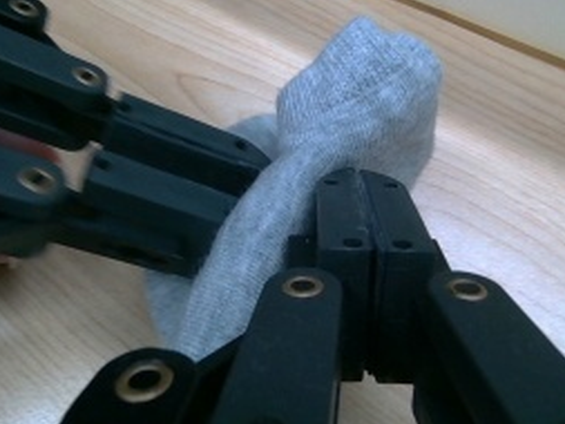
In this image, the depth of pixel x=358, y=36 is roughly nine centimetres.
In camera coordinates, pixel x=65, y=81 has a depth of ten centimetres.
Pixel x=394, y=123 and pixel x=197, y=72 are eleven centimetres apart.
The estimated distance from pixel x=391, y=166 to pixel x=233, y=291 is four centimetres.
The distance from the camera to pixel x=197, y=72 is eighteen centimetres.
Measured from the camera, pixel x=394, y=123 is nine centimetres away.
Seen from the camera, pixel x=137, y=63 lies further off than pixel x=233, y=291 by about ten centimetres.
Pixel x=391, y=166 lies at roughly ten centimetres from the camera.
